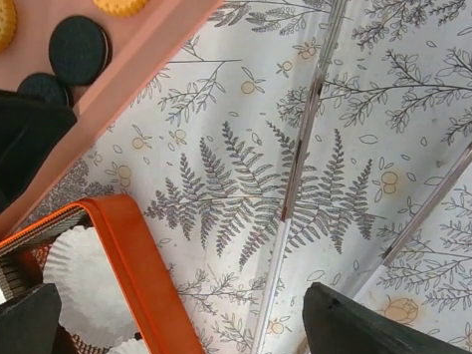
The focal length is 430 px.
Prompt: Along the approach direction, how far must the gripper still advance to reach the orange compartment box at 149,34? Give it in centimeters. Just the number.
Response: 18.3

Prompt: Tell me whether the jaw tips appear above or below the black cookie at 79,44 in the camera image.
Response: Below.

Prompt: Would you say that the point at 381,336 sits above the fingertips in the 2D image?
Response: No.

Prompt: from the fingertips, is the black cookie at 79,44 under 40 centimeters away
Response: Yes.

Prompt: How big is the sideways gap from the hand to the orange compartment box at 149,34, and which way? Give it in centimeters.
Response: left by 1.9

